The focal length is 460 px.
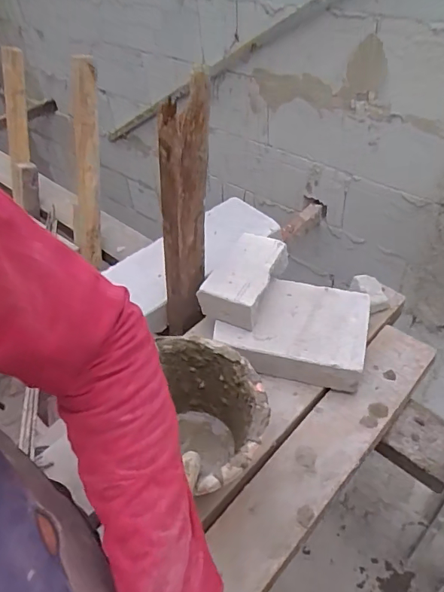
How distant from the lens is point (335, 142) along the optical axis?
1.279m

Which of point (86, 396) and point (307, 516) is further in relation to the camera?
point (307, 516)

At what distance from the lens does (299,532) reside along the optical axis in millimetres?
703

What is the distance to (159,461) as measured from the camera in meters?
0.327

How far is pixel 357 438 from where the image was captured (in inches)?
31.55

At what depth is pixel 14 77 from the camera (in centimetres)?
126.0

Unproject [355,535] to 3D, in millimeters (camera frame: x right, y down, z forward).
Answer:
(712, 1278, 2433)

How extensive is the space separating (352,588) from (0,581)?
8.319ft

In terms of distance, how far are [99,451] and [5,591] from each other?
9.9 cm

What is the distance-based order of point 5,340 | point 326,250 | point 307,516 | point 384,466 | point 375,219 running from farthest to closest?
1. point 384,466
2. point 326,250
3. point 375,219
4. point 307,516
5. point 5,340

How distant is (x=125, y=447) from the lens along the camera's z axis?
0.319 metres

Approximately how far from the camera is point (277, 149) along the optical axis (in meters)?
1.429

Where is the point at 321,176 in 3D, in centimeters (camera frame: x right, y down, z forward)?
(29.8, -35.6, 136.3)

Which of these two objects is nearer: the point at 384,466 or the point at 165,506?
the point at 165,506

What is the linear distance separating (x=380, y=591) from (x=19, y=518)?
2543 mm

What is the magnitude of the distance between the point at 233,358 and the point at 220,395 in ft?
0.298

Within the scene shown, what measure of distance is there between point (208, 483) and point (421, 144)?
0.941 meters

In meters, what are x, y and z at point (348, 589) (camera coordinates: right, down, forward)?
(0.643, 1.487, 2.314)

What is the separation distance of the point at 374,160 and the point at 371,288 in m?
0.437

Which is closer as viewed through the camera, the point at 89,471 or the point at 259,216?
the point at 89,471

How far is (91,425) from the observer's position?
32.5cm

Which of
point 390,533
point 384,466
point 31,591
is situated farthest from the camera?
point 390,533

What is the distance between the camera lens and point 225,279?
0.884 m
